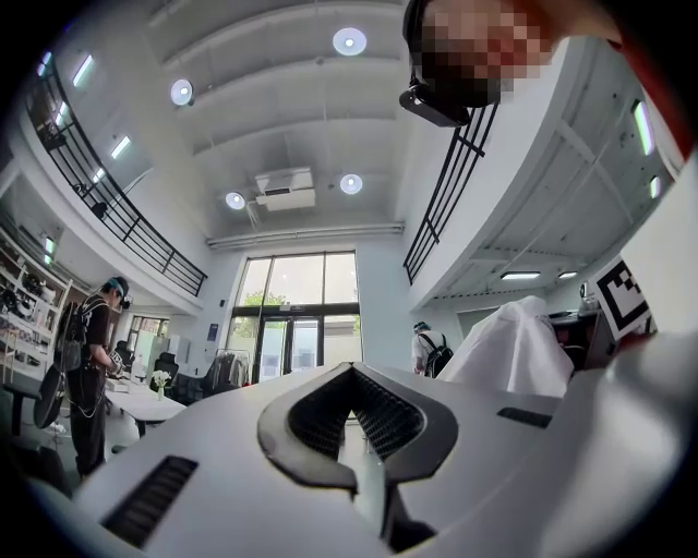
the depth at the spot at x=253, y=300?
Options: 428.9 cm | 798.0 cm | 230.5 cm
428.9 cm
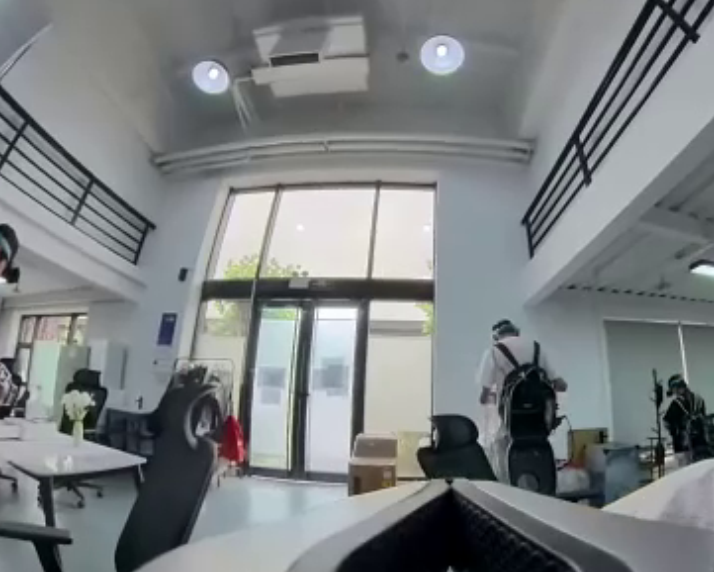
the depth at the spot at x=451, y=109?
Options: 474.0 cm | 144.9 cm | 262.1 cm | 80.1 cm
474.0 cm
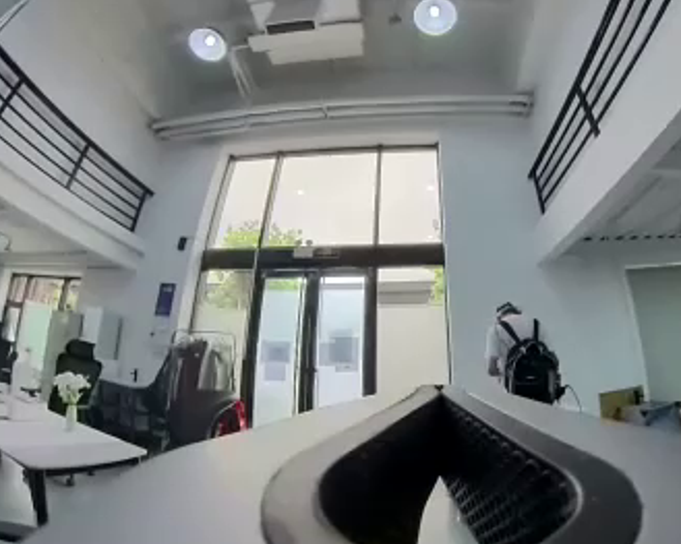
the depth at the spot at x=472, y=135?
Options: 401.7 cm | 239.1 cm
401.7 cm
